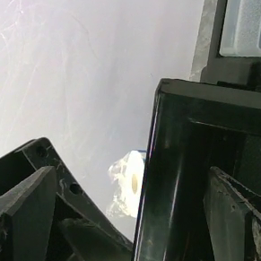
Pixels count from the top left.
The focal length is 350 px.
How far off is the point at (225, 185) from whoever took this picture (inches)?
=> Approximately 4.7 inches.
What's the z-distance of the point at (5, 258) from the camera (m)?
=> Its depth is about 0.090 meters.
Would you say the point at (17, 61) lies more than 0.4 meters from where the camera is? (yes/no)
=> Yes
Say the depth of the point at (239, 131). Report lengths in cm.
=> Maybe 12.1 centimeters.
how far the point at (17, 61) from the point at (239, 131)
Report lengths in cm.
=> Roughly 57.2 centimeters.
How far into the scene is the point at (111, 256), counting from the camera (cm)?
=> 20.7 centimeters or so.
